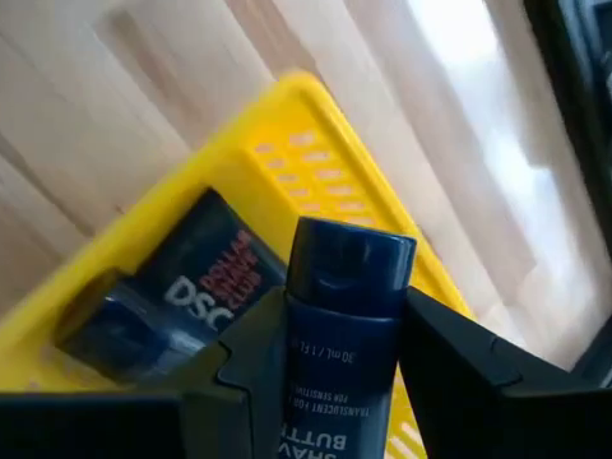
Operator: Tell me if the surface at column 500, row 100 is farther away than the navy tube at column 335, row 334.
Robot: Yes
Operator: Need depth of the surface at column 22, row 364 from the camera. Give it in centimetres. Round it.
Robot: 13 cm
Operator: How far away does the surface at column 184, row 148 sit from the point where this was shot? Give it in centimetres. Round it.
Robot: 15 cm
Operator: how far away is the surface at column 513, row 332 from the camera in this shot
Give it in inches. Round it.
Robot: 10 in
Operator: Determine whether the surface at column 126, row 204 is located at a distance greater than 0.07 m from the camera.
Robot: Yes
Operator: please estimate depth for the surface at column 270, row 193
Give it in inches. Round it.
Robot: 6 in
